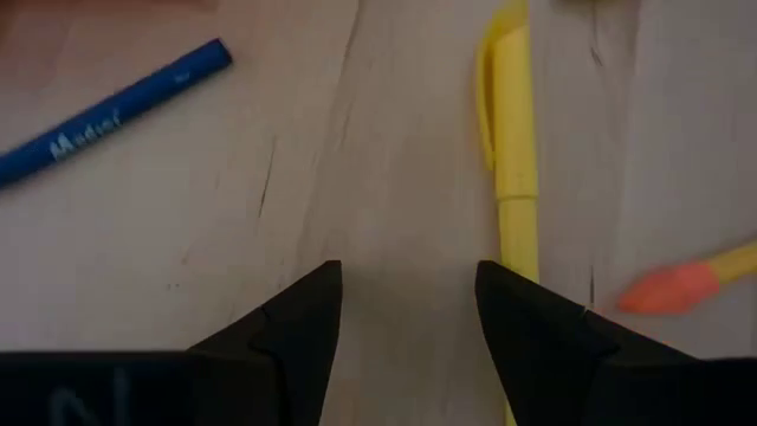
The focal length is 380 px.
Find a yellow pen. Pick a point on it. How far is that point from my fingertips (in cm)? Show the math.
Where the fingertips would meet: pixel (416, 283), depth ≈ 11.0 cm
Yellow pen: pixel (503, 58), depth ≈ 11.5 cm
Ahead = object depth - fingertip depth = 11.5 - 11.0 = 0.5 cm
Right of the fingertips ≈ 2.7 cm
Down from the fingertips ≈ -6.7 cm
Straight-line distance = sqrt(ahead^2 + right^2 + down^2) = sqrt(0.5^2 + 2.7^2 + (-6.7)^2) = 7.2 cm
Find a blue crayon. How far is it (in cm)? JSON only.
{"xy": [79, 131], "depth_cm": 11.5}
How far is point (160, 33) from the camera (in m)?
0.12
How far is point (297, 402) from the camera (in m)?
0.07
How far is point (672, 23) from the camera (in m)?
0.12
